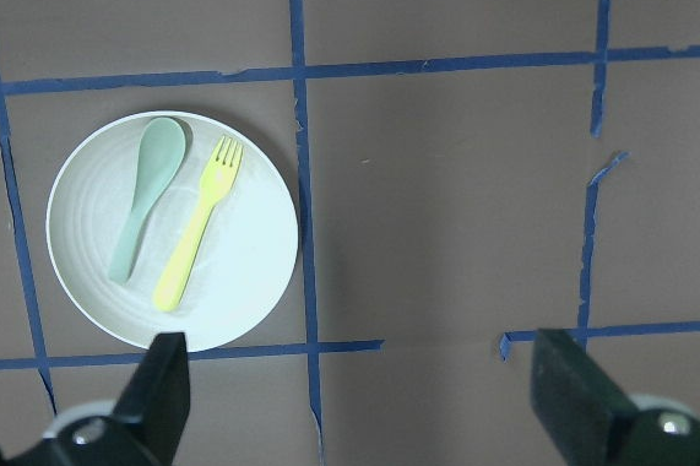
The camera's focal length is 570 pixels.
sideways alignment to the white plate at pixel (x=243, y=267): 3.2 inches to the left.
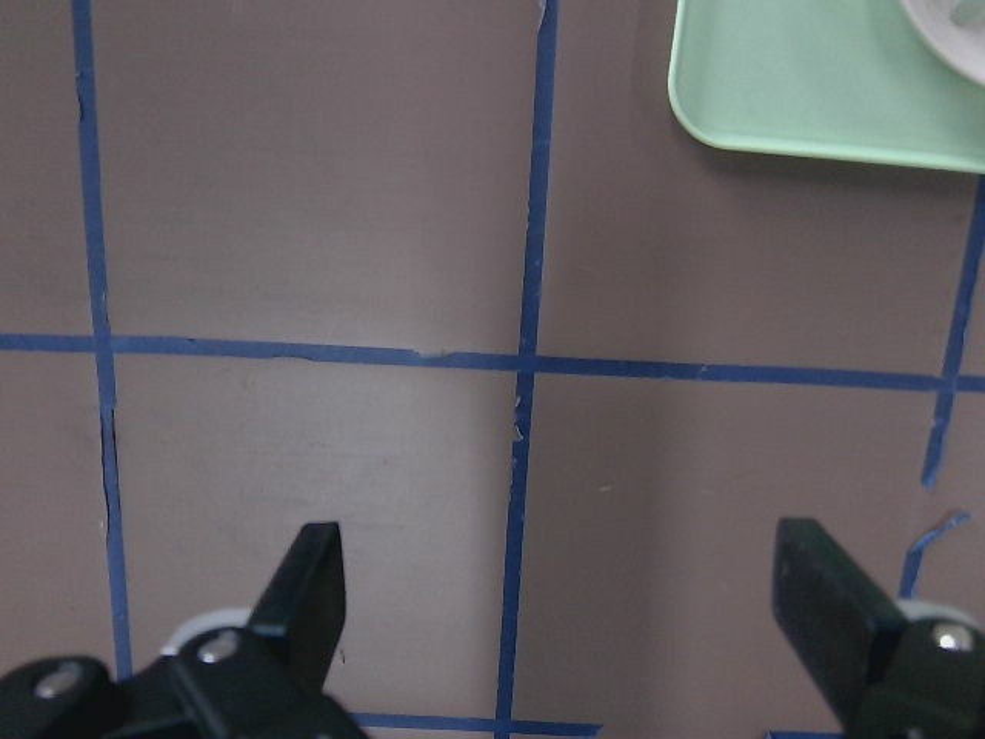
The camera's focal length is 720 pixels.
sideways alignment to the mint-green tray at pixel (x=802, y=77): 5.4 inches to the right.
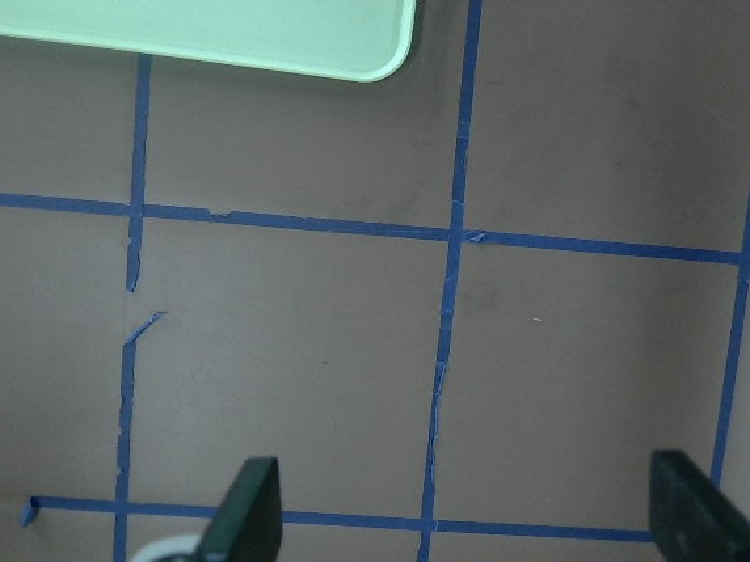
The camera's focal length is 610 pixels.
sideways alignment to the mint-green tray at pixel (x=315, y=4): 3.5 inches to the left.
